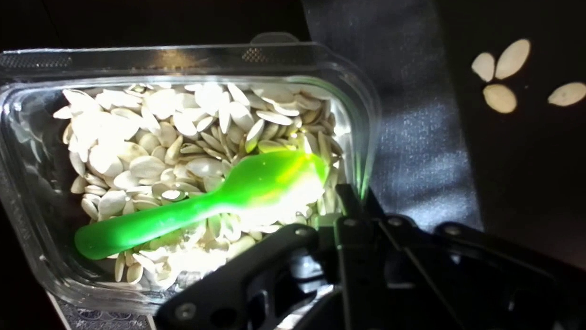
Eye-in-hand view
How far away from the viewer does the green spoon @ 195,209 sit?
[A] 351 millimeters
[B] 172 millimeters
B
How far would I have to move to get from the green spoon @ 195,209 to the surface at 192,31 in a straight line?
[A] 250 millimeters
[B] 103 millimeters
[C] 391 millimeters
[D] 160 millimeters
B
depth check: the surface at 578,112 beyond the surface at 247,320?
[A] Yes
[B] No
A
